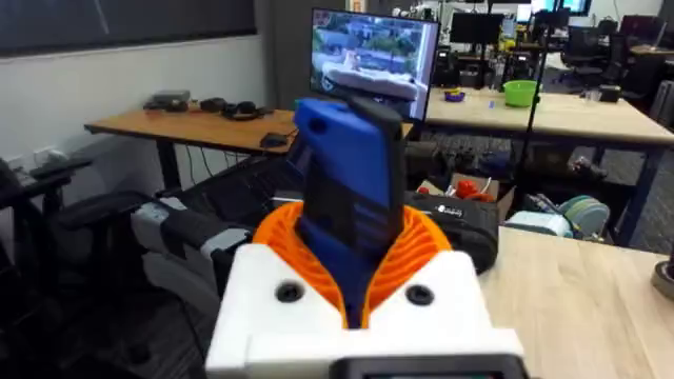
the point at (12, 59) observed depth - 192.1 cm
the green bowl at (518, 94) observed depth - 237.7 cm
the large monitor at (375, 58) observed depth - 158.1 cm
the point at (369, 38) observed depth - 157.3 cm
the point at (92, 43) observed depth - 226.0 cm
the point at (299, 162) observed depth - 114.3 cm
